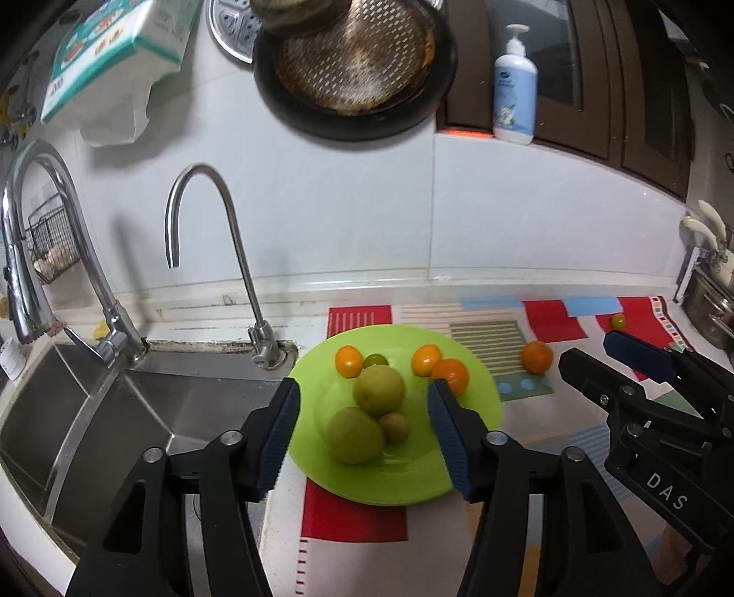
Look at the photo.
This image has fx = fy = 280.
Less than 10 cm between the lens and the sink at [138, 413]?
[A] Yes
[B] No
B
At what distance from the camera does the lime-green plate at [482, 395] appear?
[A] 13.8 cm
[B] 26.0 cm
B
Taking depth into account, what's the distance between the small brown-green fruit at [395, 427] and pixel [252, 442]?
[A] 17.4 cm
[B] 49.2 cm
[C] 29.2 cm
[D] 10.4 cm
A
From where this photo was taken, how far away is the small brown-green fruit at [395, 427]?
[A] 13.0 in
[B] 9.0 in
B
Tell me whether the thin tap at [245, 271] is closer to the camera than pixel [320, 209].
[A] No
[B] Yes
B
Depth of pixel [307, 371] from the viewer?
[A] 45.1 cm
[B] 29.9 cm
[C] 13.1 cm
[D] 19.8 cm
B
